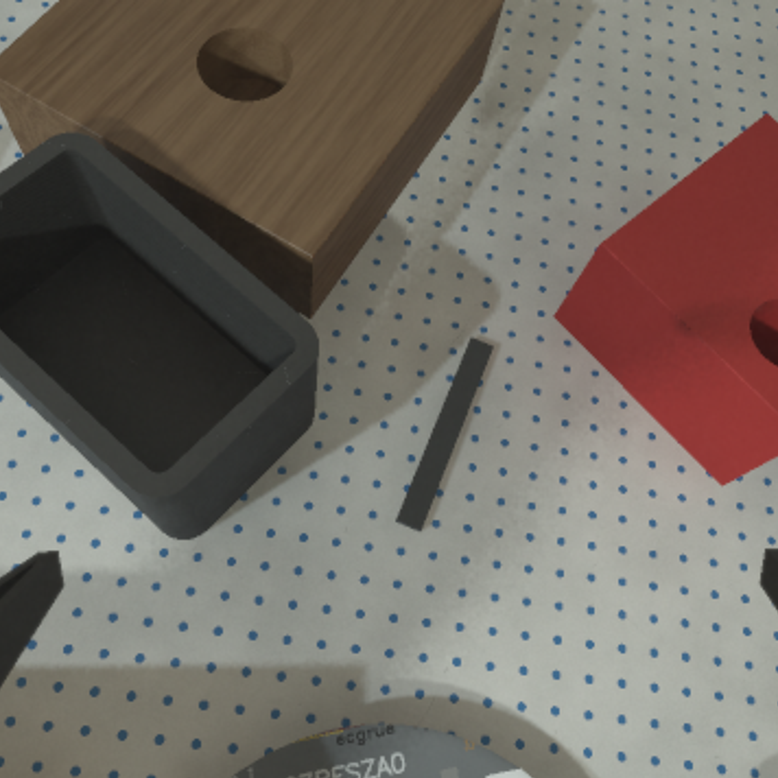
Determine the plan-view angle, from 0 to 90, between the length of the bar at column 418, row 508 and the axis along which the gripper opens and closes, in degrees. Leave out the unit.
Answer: 68
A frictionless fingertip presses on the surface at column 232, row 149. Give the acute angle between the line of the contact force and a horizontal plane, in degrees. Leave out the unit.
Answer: 90
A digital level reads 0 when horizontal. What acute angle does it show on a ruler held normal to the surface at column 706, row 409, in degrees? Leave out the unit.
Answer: 0
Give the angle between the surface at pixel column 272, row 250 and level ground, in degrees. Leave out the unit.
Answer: 90
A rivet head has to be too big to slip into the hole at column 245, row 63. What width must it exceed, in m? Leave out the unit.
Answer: 0.038
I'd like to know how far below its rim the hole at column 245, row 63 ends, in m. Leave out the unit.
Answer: 0.028
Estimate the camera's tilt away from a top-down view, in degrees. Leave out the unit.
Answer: 23
